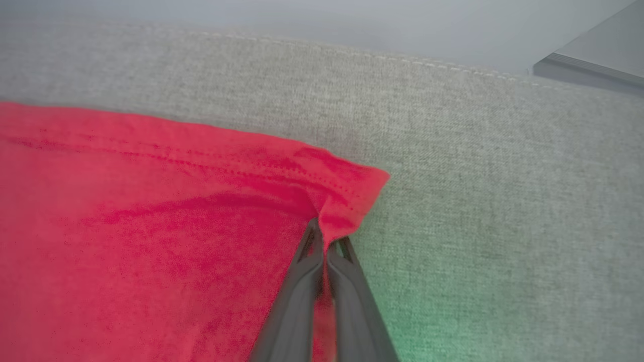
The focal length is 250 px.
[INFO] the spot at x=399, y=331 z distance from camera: 119 mm.
